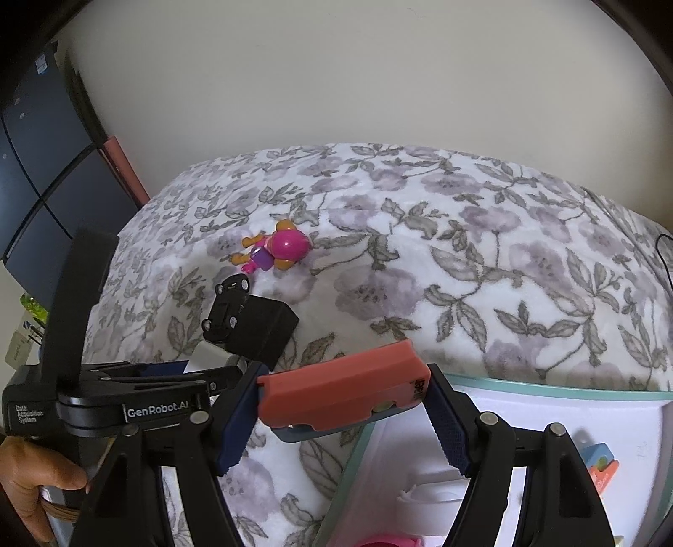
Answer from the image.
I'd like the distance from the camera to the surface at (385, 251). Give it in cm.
approximately 24.1 centimeters
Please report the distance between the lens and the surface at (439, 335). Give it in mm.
approximately 183 millimeters
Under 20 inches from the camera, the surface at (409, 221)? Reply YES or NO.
YES
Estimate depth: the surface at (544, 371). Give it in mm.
approximately 142 millimeters
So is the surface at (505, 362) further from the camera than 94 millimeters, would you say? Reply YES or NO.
YES
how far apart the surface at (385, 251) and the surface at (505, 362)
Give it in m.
approximately 0.146 meters
